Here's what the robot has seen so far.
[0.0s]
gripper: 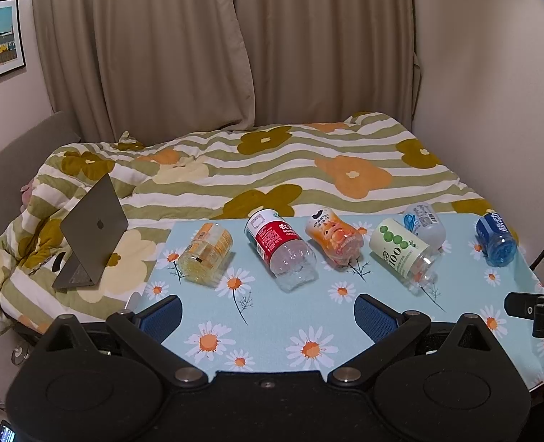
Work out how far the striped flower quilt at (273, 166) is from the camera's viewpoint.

about 100.2 centimetres

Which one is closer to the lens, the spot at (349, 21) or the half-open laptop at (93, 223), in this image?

the half-open laptop at (93, 223)

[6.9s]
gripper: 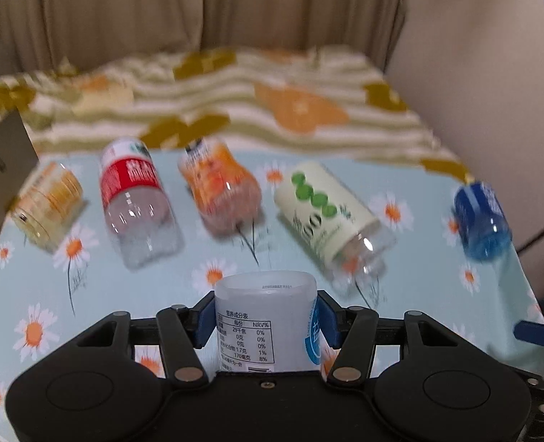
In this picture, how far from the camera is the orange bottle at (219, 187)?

about 23.1 centimetres

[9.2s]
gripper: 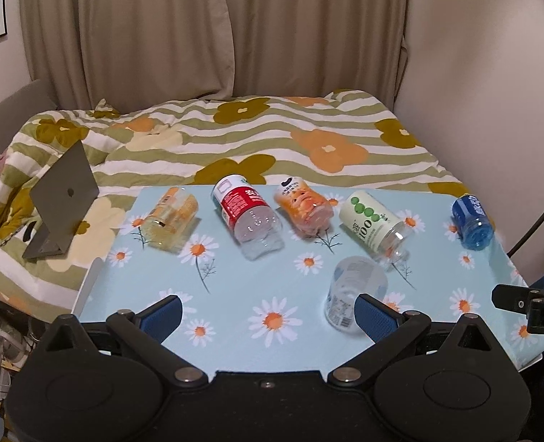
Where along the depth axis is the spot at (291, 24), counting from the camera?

about 112.4 centimetres

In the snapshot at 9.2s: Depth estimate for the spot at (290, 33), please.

about 116.0 centimetres

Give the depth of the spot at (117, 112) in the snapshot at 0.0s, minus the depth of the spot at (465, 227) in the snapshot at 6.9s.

108.8 centimetres

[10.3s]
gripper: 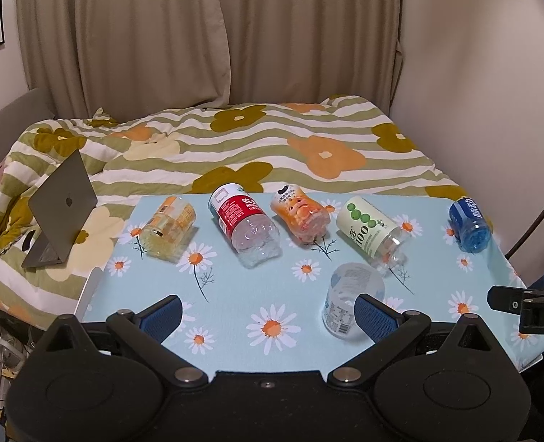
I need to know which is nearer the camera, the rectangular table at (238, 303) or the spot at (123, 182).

the rectangular table at (238, 303)

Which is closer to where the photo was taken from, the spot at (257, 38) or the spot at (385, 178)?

the spot at (385, 178)

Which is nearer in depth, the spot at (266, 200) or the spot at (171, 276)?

the spot at (171, 276)

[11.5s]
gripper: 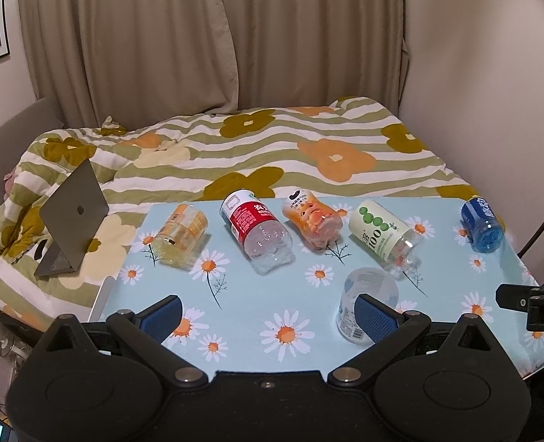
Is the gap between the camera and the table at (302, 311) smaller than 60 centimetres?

yes

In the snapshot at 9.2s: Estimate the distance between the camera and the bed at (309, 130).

about 99.7 centimetres

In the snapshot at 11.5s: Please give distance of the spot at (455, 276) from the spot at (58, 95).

about 194.7 centimetres

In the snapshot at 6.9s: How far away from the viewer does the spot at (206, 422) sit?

about 4.2 centimetres

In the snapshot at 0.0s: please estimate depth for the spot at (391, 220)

about 38.6 centimetres

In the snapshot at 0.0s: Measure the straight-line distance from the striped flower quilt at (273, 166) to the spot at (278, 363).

about 80.6 centimetres

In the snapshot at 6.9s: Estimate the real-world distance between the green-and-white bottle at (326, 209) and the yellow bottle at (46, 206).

about 28.4 centimetres

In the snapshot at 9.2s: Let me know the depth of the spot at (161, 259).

about 36.3 centimetres

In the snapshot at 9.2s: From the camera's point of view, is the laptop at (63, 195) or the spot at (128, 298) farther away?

the laptop at (63, 195)

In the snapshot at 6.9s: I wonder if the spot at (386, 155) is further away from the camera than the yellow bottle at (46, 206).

yes

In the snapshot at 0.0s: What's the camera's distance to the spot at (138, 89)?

about 128.5 centimetres

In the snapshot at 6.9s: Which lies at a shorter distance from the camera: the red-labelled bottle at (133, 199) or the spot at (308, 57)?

the red-labelled bottle at (133, 199)

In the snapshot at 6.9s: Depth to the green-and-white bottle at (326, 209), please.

about 22.2 centimetres

